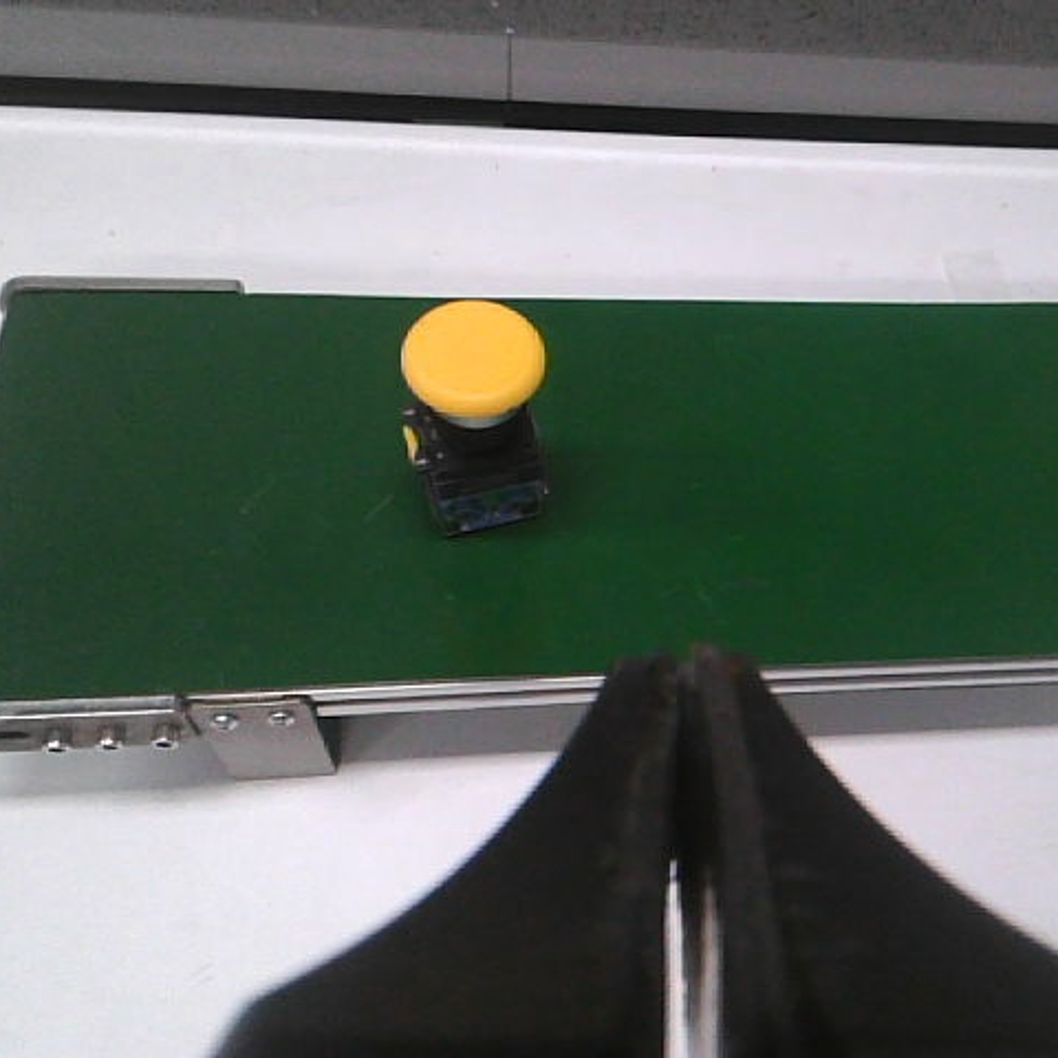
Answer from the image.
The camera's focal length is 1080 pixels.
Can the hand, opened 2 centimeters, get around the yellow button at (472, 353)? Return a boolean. false
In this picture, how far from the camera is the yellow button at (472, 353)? about 286 millimeters
